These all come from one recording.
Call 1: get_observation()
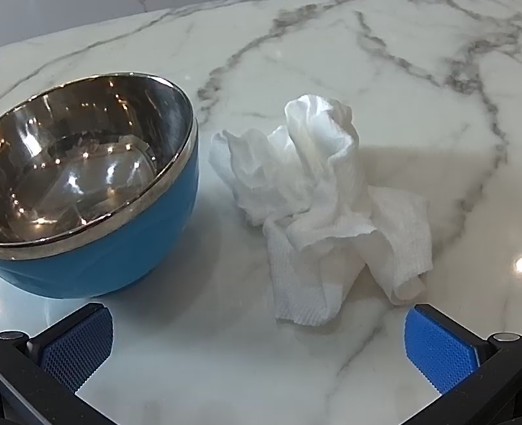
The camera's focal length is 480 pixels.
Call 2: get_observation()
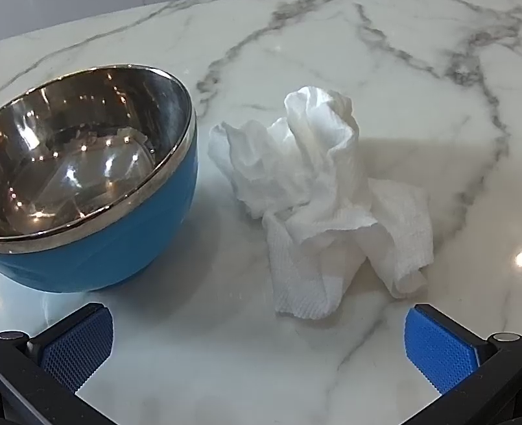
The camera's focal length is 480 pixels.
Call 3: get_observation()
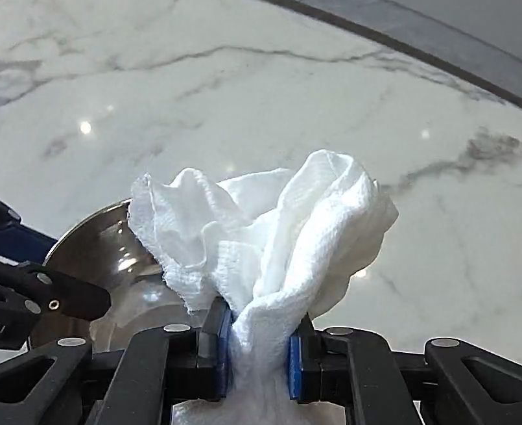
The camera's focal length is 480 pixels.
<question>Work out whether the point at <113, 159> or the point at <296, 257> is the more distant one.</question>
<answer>The point at <113, 159>.</answer>
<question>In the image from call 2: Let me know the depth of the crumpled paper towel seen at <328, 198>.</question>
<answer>20.8 cm.</answer>
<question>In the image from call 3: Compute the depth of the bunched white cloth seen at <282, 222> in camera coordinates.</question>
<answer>12.9 cm.</answer>
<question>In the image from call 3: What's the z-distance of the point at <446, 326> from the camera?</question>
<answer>29.0 cm.</answer>
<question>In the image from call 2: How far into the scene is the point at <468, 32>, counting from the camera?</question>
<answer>38.4 cm.</answer>
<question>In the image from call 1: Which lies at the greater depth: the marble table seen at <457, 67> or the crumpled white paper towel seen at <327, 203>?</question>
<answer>The marble table.</answer>
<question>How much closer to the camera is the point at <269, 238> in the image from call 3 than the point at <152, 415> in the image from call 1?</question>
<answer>5.9 cm.</answer>
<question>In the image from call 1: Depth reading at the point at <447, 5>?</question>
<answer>45.0 cm.</answer>
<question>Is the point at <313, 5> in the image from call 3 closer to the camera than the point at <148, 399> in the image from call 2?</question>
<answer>No.</answer>
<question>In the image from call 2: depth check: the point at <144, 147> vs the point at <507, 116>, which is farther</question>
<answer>The point at <507, 116>.</answer>
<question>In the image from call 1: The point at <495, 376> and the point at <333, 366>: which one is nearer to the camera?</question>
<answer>The point at <495, 376>.</answer>
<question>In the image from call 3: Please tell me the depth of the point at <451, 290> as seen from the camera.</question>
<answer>30.6 cm.</answer>
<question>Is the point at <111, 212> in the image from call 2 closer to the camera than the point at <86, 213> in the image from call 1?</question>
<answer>Yes.</answer>
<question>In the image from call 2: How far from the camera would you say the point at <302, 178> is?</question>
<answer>23.6 cm.</answer>
